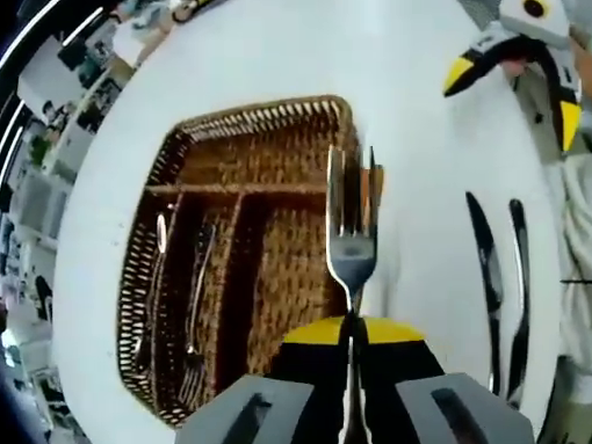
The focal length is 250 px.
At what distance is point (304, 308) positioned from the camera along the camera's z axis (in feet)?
0.658

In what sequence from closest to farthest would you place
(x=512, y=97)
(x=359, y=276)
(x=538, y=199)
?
1. (x=359, y=276)
2. (x=538, y=199)
3. (x=512, y=97)

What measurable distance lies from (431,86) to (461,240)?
194 mm

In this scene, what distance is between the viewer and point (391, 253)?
19.4 centimetres

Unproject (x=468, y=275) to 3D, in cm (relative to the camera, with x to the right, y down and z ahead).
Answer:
(13.9, 4.6, 16.3)

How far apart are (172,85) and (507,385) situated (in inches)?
30.16

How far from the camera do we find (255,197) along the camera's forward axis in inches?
8.47

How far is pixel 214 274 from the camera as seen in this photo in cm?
24.3

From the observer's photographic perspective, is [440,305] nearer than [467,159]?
Yes

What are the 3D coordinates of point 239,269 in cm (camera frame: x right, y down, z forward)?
(-4.9, 4.1, 20.7)

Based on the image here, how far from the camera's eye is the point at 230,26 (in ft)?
1.698

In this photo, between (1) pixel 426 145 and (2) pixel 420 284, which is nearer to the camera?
(2) pixel 420 284

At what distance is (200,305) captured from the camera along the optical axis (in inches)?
9.39

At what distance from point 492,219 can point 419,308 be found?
10.4 centimetres

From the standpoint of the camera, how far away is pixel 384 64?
0.268 meters

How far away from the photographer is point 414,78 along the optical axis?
24.4cm

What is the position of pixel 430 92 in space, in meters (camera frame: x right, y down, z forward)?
(0.153, -0.156, 0.230)

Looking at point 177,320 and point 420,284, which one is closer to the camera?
point 420,284

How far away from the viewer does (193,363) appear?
22.1 cm

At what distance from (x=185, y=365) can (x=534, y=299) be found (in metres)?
0.357

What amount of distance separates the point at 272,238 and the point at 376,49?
306 mm

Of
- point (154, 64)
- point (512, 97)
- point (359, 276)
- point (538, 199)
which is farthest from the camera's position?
point (154, 64)

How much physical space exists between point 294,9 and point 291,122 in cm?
43.6
